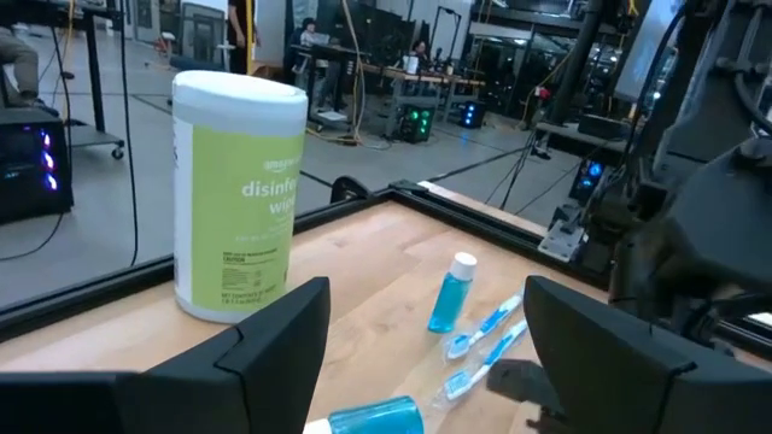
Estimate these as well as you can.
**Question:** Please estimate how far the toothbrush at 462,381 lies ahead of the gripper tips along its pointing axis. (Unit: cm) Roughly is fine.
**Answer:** 18

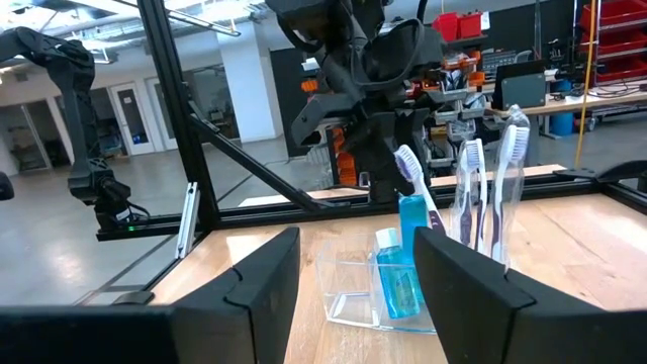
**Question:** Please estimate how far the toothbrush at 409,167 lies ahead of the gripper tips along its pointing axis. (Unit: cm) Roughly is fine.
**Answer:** 19

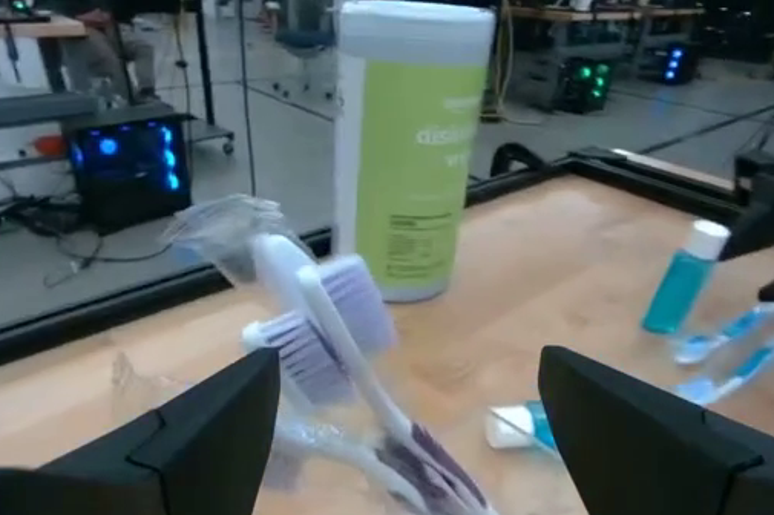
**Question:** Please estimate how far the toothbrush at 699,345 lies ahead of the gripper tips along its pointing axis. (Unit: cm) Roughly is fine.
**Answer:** 24

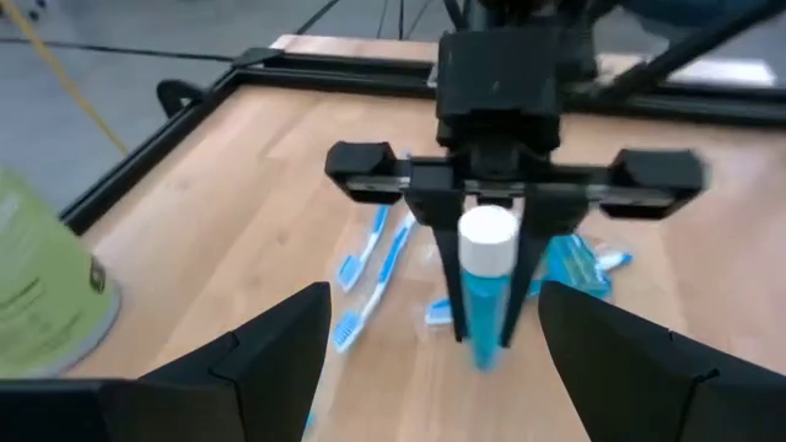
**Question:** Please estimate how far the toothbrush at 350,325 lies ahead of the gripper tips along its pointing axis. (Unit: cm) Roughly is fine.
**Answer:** 16

